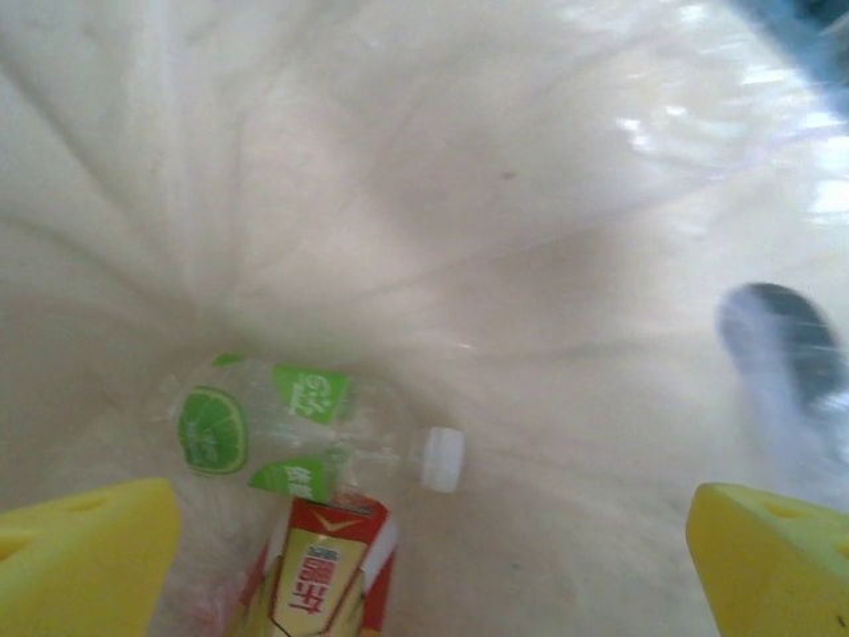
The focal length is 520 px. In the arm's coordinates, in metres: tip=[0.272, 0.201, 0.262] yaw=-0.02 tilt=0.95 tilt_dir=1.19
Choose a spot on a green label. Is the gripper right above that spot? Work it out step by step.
Green label: at (313, 394)
Going straight down, the gripper lands at: (253, 522)
Offset right in the image: about 0.013 m
Offset up in the image: about 0.058 m
Image right, in the arm's axes = (cos(yaw), sin(yaw)) = (cos(-0.02), sin(-0.02)) = (1.000, -0.020)
Image up, in the arm's axes = (-sin(yaw), cos(yaw)) = (0.020, 1.000)
Move = offset right * image right + offset up * image up = 0.013 * (1.000, -0.020) + 0.058 * (0.020, 1.000) = (0.014, 0.058) m
Goal = tip + move = (0.272, 0.201) + (0.014, 0.058) = (0.286, 0.259) m
Length of the move = sqrt(0.014^2 + 0.058^2) = 0.060 m
Lined up (within 0.02 m)? 0.060 >= 0.02, so no
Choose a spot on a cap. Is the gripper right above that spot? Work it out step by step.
Cap: at (446, 443)
Going straight down, the gripper lands at: (253, 522)
Offset right in the image: about 0.075 m
Offset up in the image: about 0.037 m
Image right, in the arm's axes = (cos(yaw), sin(yaw)) = (cos(-0.02), sin(-0.02)) = (1.000, -0.020)
Image up, in the arm's axes = (-sin(yaw), cos(yaw)) = (0.020, 1.000)
Move = offset right * image right + offset up * image up = 0.075 * (1.000, -0.020) + 0.037 * (0.020, 1.000) = (0.076, 0.035) m
Goal = tip + move = (0.272, 0.201) + (0.076, 0.035) = (0.348, 0.236) m
Length of the move = sqrt(0.076^2 + 0.035^2) = 0.084 m
Lined up (within 0.02 m)? 0.084 >= 0.02, so no
